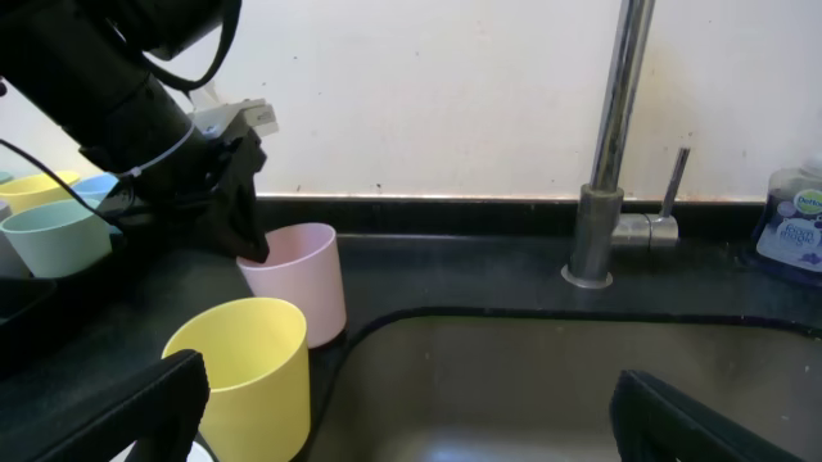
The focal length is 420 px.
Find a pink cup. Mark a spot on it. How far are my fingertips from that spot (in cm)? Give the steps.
Where the fingertips would meet: pixel (410, 384), depth ≈ 9.7 cm
Pink cup: pixel (298, 276), depth ≈ 29.8 cm
Forward = object depth − fingertip depth = 29.8 − 9.7 = 20.1 cm
Right of the fingertips ≈ -7.8 cm
Down from the fingertips ≈ -0.5 cm
Straight-line distance = √(forward² + right² + down²) = √(20.1² + (-7.8)² + (-0.5)²) = 21.6 cm
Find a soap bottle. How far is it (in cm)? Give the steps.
Pixel: (789, 230)
Opposite edges: (787, 168), (787, 277)
Apparent size = 277 − 168 = 109 px
True size ≈ 11.1 cm
Depth = focal length × true size / apparent size = 420 × 11.1 / 109 = 42.8 cm
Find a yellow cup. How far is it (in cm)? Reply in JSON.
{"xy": [247, 334], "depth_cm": 26.8}
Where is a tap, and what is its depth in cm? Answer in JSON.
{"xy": [609, 229], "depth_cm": 37.8}
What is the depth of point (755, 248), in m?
0.45
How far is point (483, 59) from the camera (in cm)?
42.9
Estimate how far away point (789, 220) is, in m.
0.41
